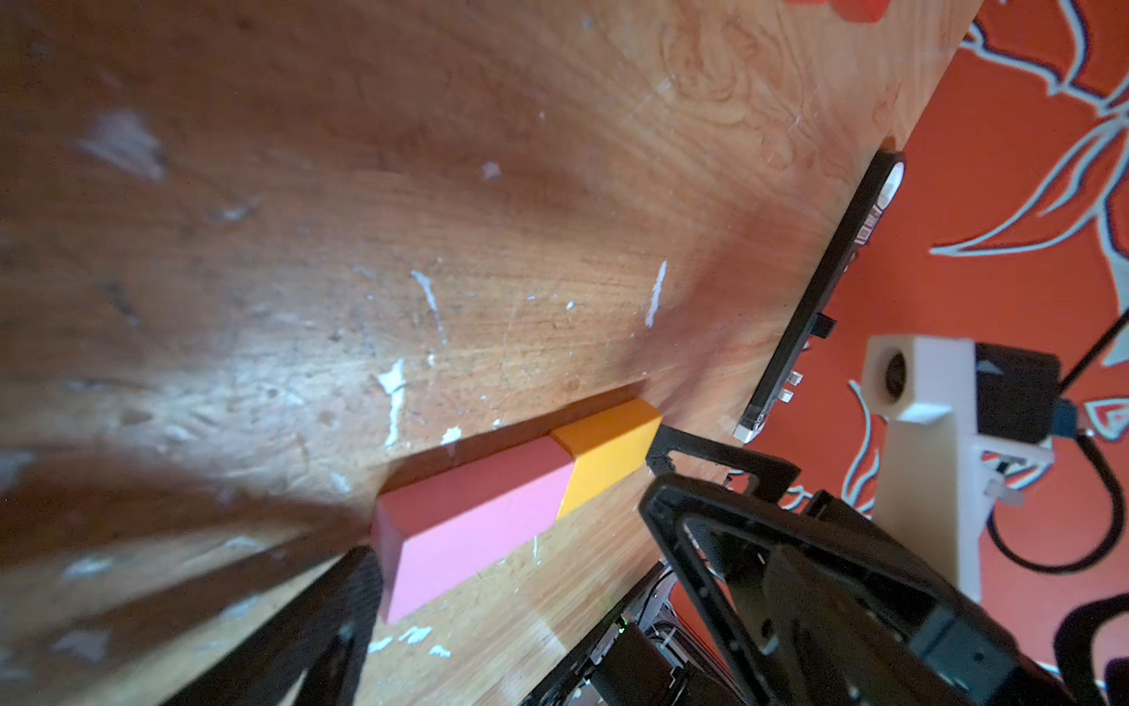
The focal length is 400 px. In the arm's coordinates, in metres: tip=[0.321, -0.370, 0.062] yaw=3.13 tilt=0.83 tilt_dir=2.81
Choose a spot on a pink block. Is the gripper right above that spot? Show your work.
Pink block: pixel (460, 518)
Spot straight below the gripper: (501, 490)
Offset right in the picture ≈ -0.013 m
Offset up in the picture ≈ 0.005 m (as if seen from straight overhead; perspective puts the point's pixel below the landing spot)
Picture right, in the arm's axes = (cos(yaw), sin(yaw)) = (cos(3.13), sin(3.13)) = (-1.000, 0.012)
Picture up, in the arm's axes = (-sin(yaw), cos(yaw)) = (-0.012, -1.000)
Move = offset right × picture right + offset up × picture up = -0.013 × (-1.000, 0.012) + 0.005 × (-0.012, -1.000) = (0.013, -0.005) m
New position = tip + move = (0.321, -0.370) + (0.013, -0.005) = (0.334, -0.375) m
Distance to move = √(0.013² + (-0.005)²) = 0.014 m
Lined up (within 0.02 m)? 0.014 < 0.02, so yes
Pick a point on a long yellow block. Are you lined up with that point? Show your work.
Long yellow block: pixel (609, 439)
Spot straight below the gripper: (501, 490)
Offset right in the picture ≈ 0.046 m
Offset up in the picture ≈ -0.022 m (as if seen from straight overhead; perspective puts the point's pixel above the landing spot)
Picture right, in the arm's axes = (cos(yaw), sin(yaw)) = (cos(3.13), sin(3.13)) = (-1.000, 0.012)
Picture up, in the arm's axes = (-sin(yaw), cos(yaw)) = (-0.012, -1.000)
Move = offset right × picture right + offset up × picture up = 0.046 × (-1.000, 0.012) + (-0.022) × (-0.012, -1.000) = (-0.046, 0.023) m
New position = tip + move = (0.321, -0.370) + (-0.046, 0.023) = (0.275, -0.347) m
Distance to move = √((-0.046)² + 0.023²) = 0.051 m
Lined up (within 0.02 m)? 0.051 ≥ 0.02, so no
